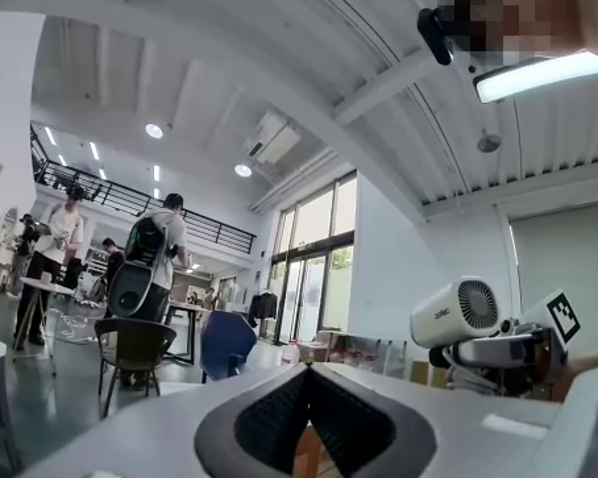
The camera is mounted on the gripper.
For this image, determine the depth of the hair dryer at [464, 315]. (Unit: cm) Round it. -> Roughly 15 cm.
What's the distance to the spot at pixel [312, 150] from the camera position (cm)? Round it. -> 583 cm.
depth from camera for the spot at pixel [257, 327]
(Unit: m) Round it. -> Its depth is about 5.59 m.
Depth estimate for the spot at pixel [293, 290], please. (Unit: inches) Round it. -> 201 in or so.
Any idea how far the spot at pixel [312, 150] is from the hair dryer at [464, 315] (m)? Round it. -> I'd say 6.30 m.
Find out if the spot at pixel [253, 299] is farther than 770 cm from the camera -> Nope
